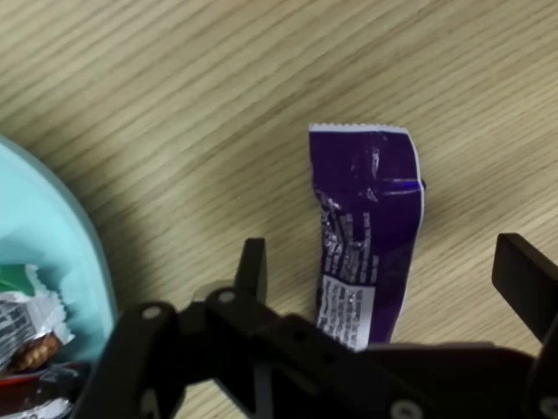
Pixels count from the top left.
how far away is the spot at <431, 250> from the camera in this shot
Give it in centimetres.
~18.0 cm

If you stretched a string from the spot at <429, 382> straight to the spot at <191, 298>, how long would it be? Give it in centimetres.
~11.5 cm

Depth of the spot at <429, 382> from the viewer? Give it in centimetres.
~8.4 cm

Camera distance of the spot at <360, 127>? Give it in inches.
~5.9 in

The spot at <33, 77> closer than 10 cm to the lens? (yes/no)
no

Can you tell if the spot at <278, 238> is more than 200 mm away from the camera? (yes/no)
no

